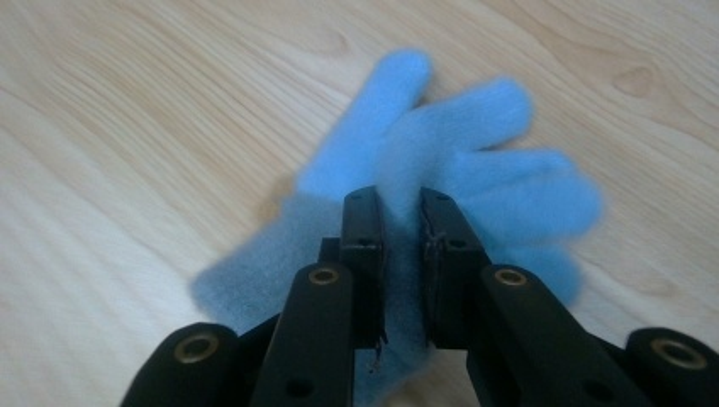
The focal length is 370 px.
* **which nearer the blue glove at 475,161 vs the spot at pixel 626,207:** the blue glove at 475,161
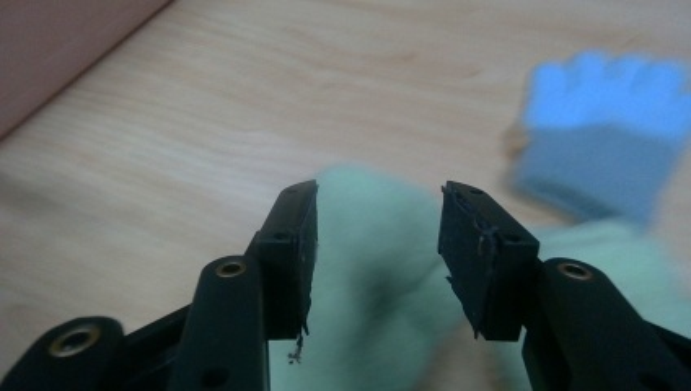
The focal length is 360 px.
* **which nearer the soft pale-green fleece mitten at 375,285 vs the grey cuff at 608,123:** the soft pale-green fleece mitten
